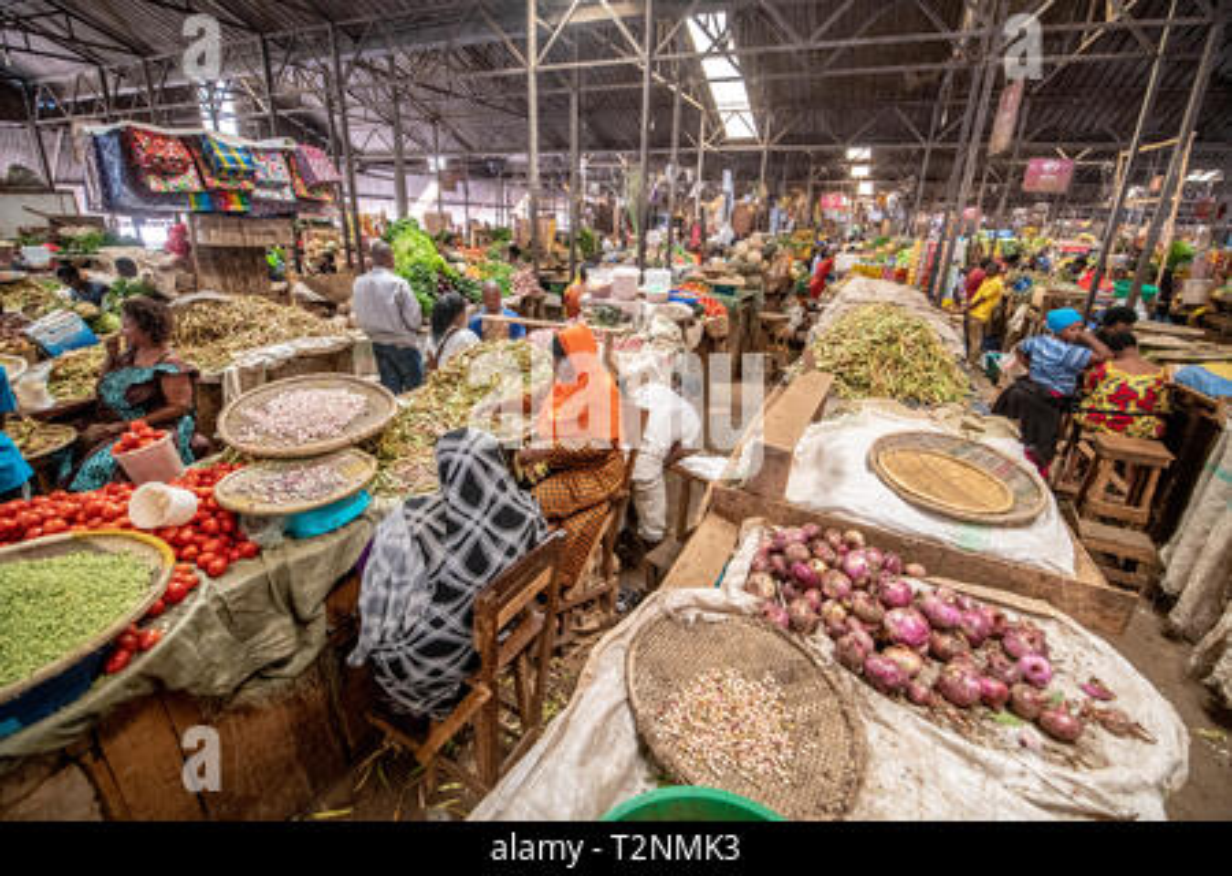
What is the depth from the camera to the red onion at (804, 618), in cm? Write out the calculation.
Opposite edges: (802, 598), (802, 633)
True span across the view ≈ 13.2 cm
Apparent span = 633 - 598 = 35 px
Focal length ≈ 520 px
Depth = focal length × true span / apparent span = 520 × 13.2 / 35 = 196.1 cm
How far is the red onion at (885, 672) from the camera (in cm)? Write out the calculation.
Opposite edges: (865, 659), (905, 688)
True span across the view ≈ 16.1 cm
Apparent span = √((905 - 865)² + (688 - 659)²) = 49 px
Depth = focal length × true span / apparent span = 520 × 16.1 / 49 = 170.9 cm
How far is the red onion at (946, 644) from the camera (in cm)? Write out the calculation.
Opposite edges: (928, 646), (968, 646)
True span across the view ≈ 14.1 cm
Apparent span = 968 - 928 = 40 px
Depth = focal length × true span / apparent span = 520 × 14.1 / 40 = 183.3 cm
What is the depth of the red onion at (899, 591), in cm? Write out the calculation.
Opposite edges: (879, 592), (914, 593)
True span across the view ≈ 13.8 cm
Apparent span = √((914 - 879)² + (593 - 592)²) = 35 px
Depth = focal length × true span / apparent span = 520 × 13.8 / 35 = 205.0 cm
